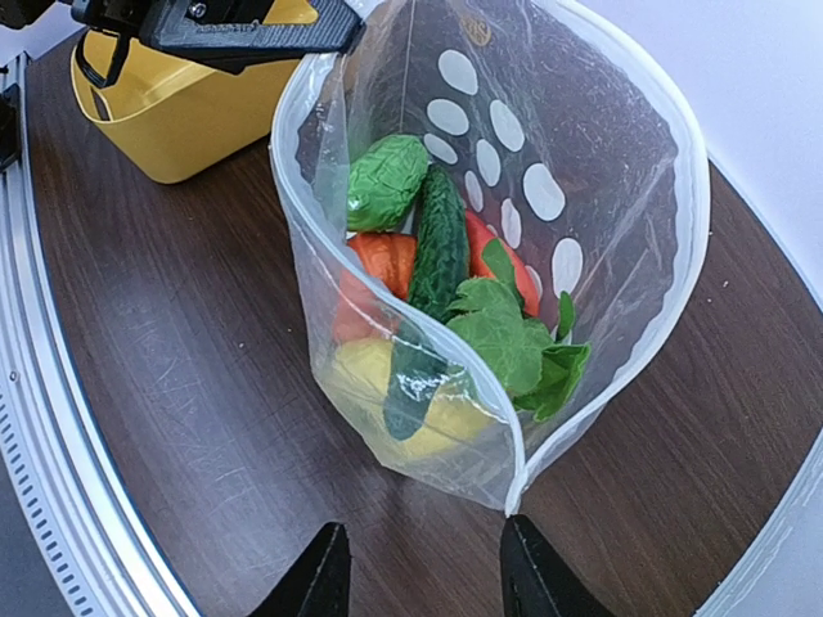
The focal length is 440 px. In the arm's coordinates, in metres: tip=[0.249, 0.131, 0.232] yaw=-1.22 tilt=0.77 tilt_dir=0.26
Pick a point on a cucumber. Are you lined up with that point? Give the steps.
Cucumber: pixel (441, 260)
Where the gripper would land if lowered vertically: (398, 487)
Offset right in the image ≈ 0.016 m
Offset up in the image ≈ 0.109 m
Image right, in the arm's axes = (cos(yaw), sin(yaw)) = (cos(-1.22), sin(-1.22)) = (0.344, -0.939)
Image up, in the arm's axes = (-sin(yaw), cos(yaw)) = (0.939, 0.344)
Move = offset right · image right + offset up · image up = 0.016 · (0.344, -0.939) + 0.109 · (0.939, 0.344) = (0.108, 0.022) m
Goal = tip + move = (0.249, 0.131) + (0.108, 0.022) = (0.357, 0.153) m
Length of the move = √(0.108² + 0.022²) = 0.110 m
Lined up (within 0.02 m)? 0.110 ≥ 0.02, so no
